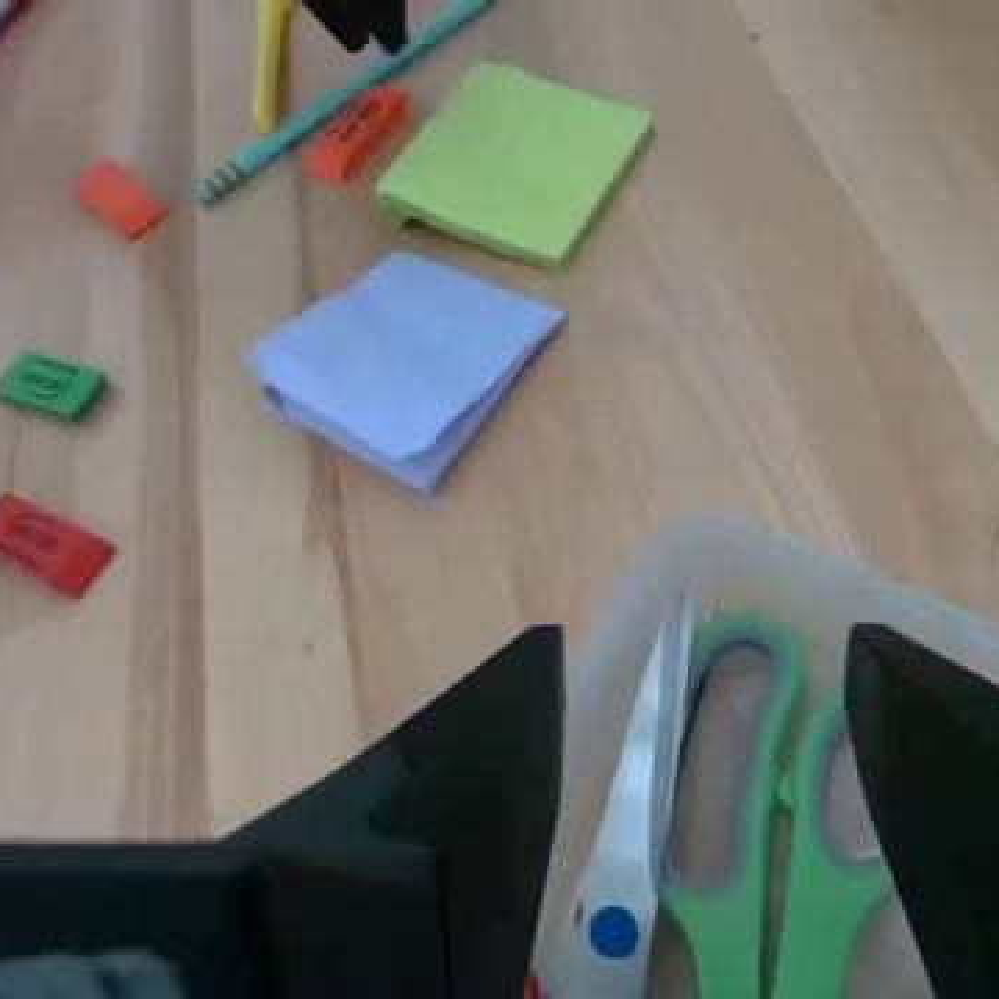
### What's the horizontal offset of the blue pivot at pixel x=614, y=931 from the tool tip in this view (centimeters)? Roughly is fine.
left: 1

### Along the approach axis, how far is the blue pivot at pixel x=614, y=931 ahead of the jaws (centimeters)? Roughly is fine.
5

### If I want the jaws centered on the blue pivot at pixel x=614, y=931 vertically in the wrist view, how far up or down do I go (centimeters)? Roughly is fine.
down: 10

